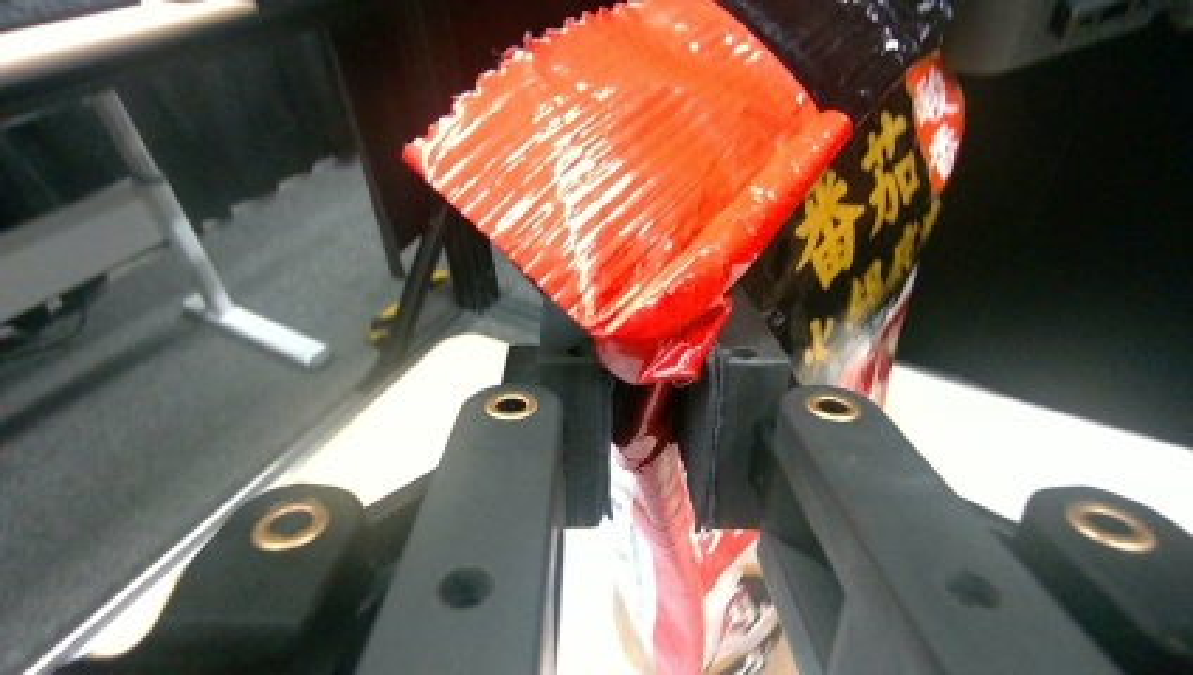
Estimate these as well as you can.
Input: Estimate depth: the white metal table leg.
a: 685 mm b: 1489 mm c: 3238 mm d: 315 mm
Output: b
